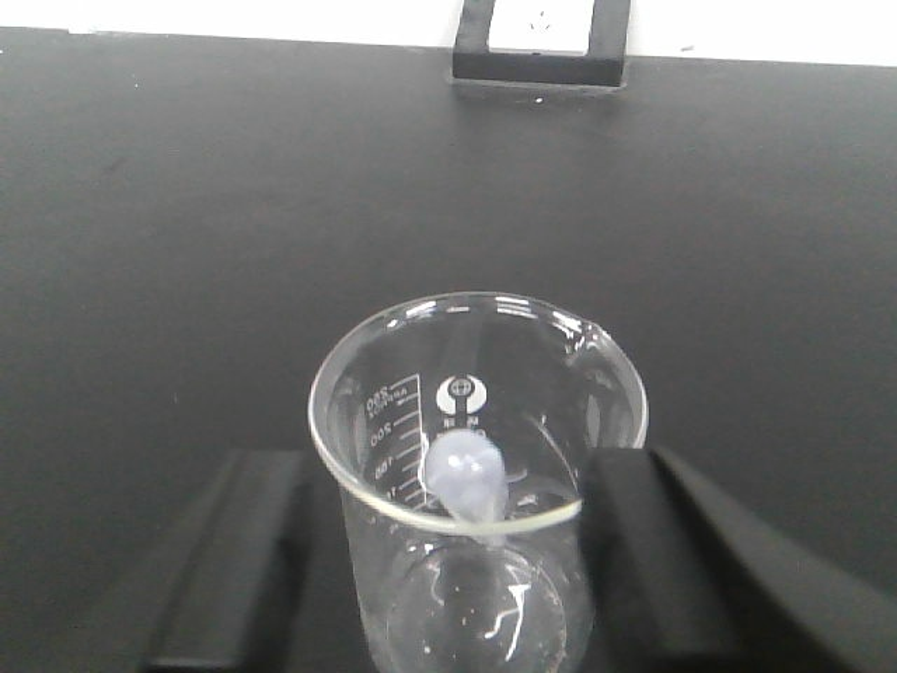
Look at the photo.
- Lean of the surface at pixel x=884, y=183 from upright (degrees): 90°
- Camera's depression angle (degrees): 39°
